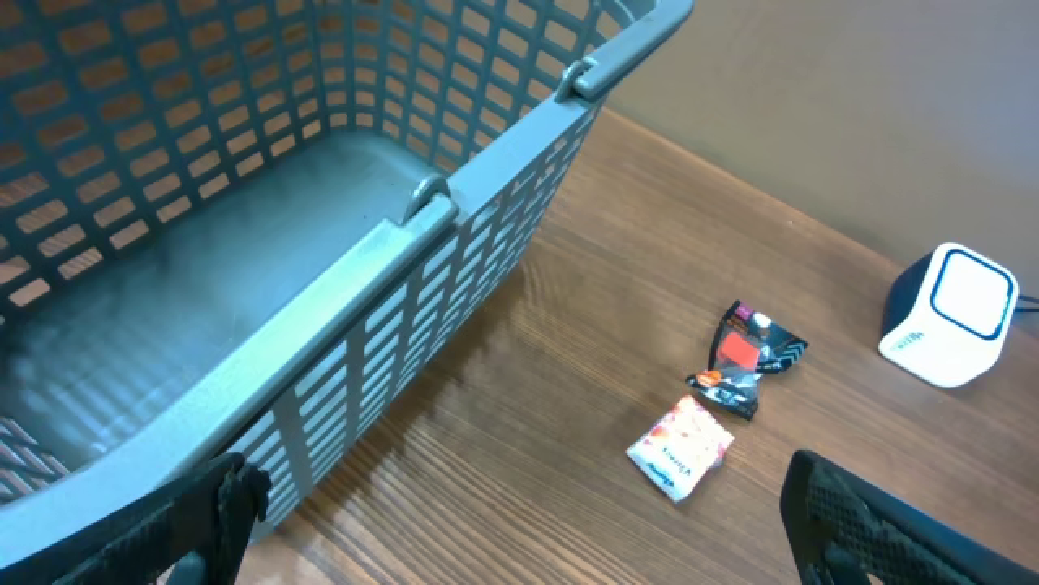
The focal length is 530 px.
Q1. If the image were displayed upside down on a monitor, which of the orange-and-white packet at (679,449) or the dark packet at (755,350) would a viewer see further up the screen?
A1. the orange-and-white packet

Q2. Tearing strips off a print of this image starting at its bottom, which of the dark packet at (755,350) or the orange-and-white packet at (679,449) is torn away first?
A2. the orange-and-white packet

